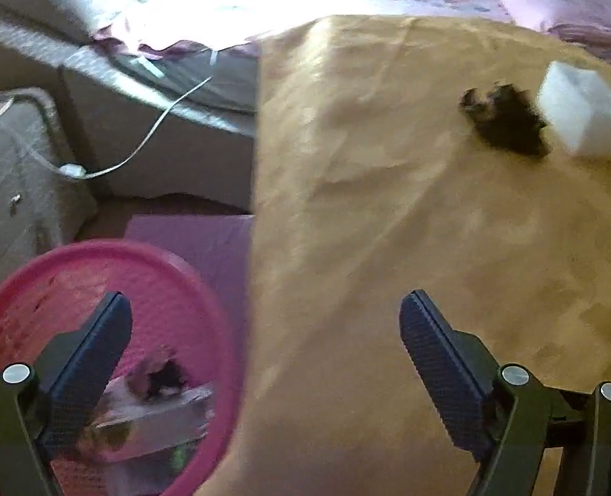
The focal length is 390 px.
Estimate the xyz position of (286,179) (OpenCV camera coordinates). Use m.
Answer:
(-0.011, -0.041, 0.229)

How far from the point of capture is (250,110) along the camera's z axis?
79.9 cm

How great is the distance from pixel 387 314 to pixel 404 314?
53 mm

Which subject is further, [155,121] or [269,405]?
[155,121]

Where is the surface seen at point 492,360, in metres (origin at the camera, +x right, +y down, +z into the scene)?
(0.045, 0.028, 0.082)

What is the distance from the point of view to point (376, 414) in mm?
137

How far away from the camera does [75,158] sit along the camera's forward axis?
87.4cm

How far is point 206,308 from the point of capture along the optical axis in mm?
226

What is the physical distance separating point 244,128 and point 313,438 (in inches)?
29.48

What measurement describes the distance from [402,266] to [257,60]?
0.692 metres

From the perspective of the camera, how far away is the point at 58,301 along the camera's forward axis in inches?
10.24

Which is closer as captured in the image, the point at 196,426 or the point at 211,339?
the point at 211,339

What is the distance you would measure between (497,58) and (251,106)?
577 millimetres

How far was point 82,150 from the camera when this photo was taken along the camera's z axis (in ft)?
2.815

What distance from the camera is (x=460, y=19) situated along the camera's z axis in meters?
0.418

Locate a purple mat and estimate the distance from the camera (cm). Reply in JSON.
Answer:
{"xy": [196, 243], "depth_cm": 48.2}

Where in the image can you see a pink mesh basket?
(46, 318)

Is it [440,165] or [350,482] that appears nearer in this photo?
[350,482]

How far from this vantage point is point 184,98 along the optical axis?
780 millimetres
